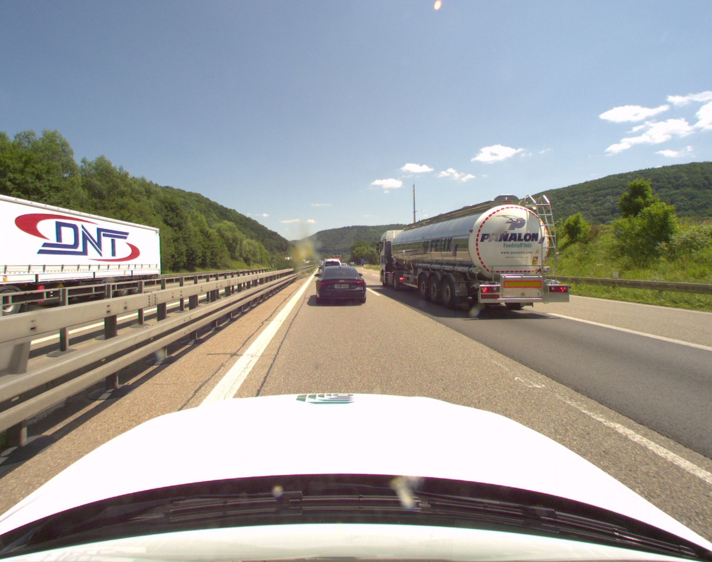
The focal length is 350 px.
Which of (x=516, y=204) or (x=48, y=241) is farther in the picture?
(x=48, y=241)

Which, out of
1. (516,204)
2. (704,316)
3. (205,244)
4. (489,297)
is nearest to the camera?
(489,297)

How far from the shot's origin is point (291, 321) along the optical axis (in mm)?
9090

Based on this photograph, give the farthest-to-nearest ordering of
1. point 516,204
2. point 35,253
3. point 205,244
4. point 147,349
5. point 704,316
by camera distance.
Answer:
point 205,244
point 35,253
point 704,316
point 516,204
point 147,349

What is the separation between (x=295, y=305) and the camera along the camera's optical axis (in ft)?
41.9

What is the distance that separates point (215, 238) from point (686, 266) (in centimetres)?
7450

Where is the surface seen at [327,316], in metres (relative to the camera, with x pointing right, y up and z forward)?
(-0.83, -0.99, 9.85)

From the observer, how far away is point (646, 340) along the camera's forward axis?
7.21 m

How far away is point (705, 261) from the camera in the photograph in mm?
16213

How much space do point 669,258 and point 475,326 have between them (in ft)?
51.2

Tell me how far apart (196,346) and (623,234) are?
25.4 m

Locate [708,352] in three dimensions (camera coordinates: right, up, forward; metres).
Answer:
(5.60, -1.12, 6.34)

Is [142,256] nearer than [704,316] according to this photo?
No

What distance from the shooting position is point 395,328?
8.30 meters

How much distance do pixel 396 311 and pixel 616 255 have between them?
14.9m

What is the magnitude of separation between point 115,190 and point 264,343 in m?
49.7

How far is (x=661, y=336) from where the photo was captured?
764cm

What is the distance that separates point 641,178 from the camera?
31978 millimetres

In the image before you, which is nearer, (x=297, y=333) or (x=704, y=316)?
(x=297, y=333)

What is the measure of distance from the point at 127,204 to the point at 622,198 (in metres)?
54.3

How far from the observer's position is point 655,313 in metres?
11.0

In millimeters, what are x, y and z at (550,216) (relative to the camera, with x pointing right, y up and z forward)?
(5016, 1677, 9647)

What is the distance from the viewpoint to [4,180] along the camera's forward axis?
23494mm
